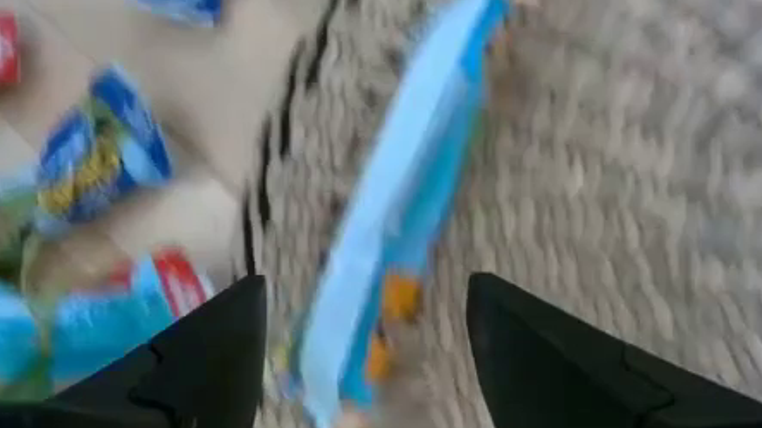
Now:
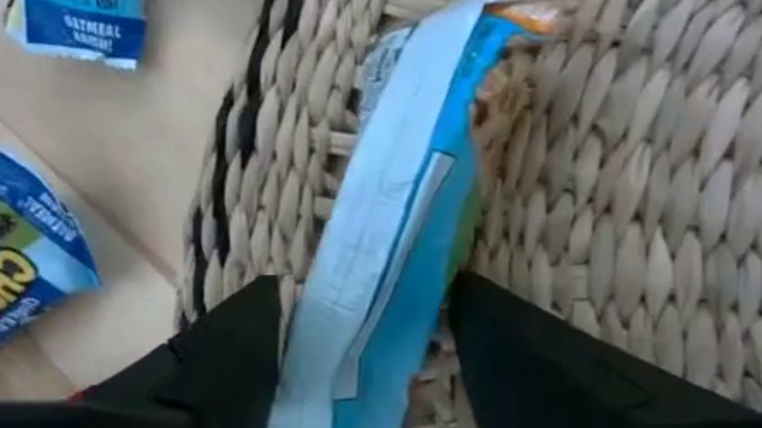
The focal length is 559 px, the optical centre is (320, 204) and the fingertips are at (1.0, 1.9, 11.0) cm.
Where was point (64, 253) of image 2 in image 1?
[144, 153]
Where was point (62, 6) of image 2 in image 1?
out of view
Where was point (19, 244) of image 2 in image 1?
[112, 142]
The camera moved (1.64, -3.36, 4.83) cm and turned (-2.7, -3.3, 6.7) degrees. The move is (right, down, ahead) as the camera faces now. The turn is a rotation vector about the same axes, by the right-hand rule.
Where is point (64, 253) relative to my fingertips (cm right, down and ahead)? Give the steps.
In image 1: (144, 153)
Lens distortion: small
With the camera's turn undone = (144, 153) rotated by (2.7, 3.3, -6.7) degrees = (172, 146)
Shift in x = 172 − 64 = 108 px
Pixels from centre = 172 − 320 = -148 px
Depth = (focal length × move right − pixels from centre × move ahead) ÷ shift = (559 × 1.64 − (-148) × 4.83) ÷ 108 = (916.76 − (-714.84)) ÷ 108 = 1631.6 ÷ 108 = 15.1 cm
Right of the camera = (x − centre x) × depth ÷ focal length = (64 − 320) × 15.1 ÷ 559 = -6.9 cm
Down from the camera = (y − centre y) × depth ÷ focal length = (253 − 204) × 15.1 ÷ 559 = 1.3 cm
Offset = (right, down, depth) − fingertips = (-6.9, 1.3, 15.1) − (1.0, 1.9, 11.0) = (-7.9, -0.6, 4.1) cm
Would closing now pinch that exact spot? no
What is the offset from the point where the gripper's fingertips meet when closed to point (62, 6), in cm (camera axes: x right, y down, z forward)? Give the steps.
In image 1: out of view, so can't triangulate
Estimated depth ≈ 15.1 cm
Right of the camera = (x − centre x) × depth ÷ focal length = (62 − 320) × 15.1 ÷ 559 = -7.0 cm
Down from the camera = (y − centre y) × depth ÷ focal length = (6 − 204) × 15.1 ÷ 559 = -5.3 cm
Offset = (right, down, depth) − fingertips = (-7.0, -5.3, 15.1) − (1.0, 1.9, 11.0) = (-8.0, -7.2, 4.1) cm
Would closing now pinch that exact spot? no
